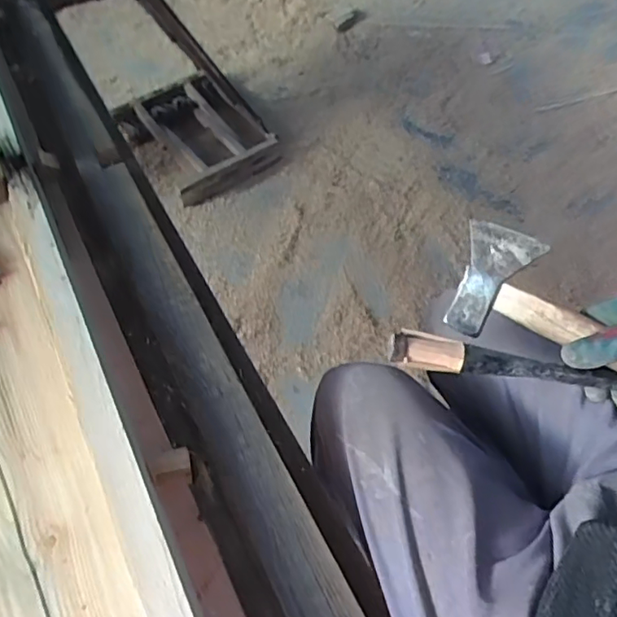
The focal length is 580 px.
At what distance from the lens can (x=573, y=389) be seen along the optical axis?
539mm

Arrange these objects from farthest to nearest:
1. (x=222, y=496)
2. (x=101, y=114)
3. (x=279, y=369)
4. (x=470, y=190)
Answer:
(x=470, y=190) > (x=279, y=369) > (x=101, y=114) > (x=222, y=496)

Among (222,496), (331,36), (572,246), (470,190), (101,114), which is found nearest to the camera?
(222,496)

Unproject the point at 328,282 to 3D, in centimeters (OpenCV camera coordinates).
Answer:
(4.5, -5.8, 132.2)

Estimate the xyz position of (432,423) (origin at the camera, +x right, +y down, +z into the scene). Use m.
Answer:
(0.112, 0.104, 0.524)

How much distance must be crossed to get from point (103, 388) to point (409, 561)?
0.949 ft

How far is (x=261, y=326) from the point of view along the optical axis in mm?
1249

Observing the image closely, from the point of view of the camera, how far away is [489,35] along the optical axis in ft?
6.362

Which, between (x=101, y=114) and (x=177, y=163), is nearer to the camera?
(x=101, y=114)

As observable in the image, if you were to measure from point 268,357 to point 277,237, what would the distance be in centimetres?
33.4

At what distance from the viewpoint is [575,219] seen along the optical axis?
4.610ft

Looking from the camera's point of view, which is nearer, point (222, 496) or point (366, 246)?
point (222, 496)

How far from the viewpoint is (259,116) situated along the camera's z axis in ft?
5.081

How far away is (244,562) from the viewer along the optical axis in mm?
479

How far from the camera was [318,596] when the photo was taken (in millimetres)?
448

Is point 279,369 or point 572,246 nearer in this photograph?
point 279,369

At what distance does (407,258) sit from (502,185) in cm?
36.9

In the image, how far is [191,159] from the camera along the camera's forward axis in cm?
152.1

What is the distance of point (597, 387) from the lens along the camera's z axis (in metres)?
0.529

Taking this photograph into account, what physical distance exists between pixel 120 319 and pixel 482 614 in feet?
1.409

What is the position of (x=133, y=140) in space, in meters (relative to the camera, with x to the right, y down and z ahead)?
(-0.465, -0.446, 1.546)

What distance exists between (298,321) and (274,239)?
243mm

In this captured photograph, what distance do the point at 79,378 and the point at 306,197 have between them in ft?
3.542
